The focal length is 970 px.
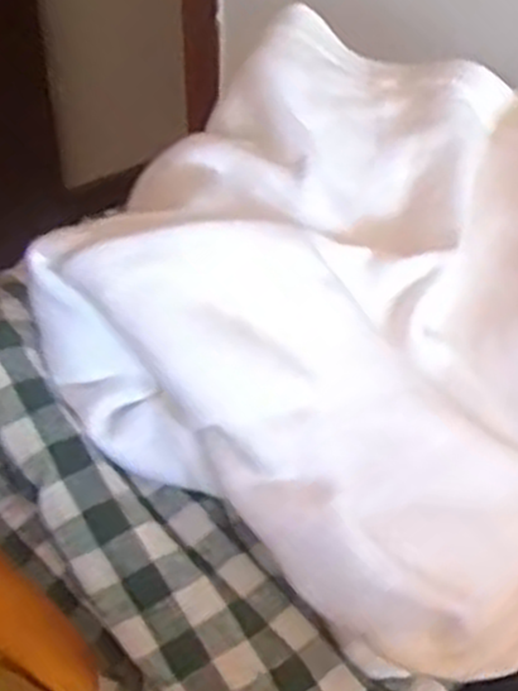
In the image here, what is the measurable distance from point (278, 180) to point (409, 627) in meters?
0.120

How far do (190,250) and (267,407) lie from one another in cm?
3.9

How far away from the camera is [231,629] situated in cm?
21.7

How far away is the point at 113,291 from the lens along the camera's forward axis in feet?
0.697

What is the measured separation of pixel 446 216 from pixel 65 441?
12.0cm

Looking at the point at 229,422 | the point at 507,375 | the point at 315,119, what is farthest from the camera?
the point at 315,119

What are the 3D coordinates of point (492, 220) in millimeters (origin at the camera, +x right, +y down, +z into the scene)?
(66, -36, 272)

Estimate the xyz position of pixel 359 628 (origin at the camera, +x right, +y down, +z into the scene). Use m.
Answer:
(0.022, 0.061, 0.210)

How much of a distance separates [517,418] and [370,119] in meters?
0.108

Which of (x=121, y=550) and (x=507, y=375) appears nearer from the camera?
(x=121, y=550)

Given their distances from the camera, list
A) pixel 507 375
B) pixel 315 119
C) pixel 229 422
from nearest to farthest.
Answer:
pixel 229 422, pixel 507 375, pixel 315 119

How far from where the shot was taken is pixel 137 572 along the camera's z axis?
0.214 m

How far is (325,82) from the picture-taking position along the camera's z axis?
0.297m

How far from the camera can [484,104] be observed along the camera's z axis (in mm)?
303

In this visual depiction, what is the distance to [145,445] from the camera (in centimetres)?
23.1

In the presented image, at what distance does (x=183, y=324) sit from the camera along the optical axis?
8.43 inches

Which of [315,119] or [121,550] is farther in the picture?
[315,119]

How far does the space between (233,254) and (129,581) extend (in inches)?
3.00

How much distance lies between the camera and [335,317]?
22.7 cm

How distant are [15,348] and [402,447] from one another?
0.093 meters

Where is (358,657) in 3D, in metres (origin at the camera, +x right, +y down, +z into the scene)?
(0.023, 0.072, 0.226)

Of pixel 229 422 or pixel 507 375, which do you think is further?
pixel 507 375

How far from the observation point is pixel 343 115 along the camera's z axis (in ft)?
0.955
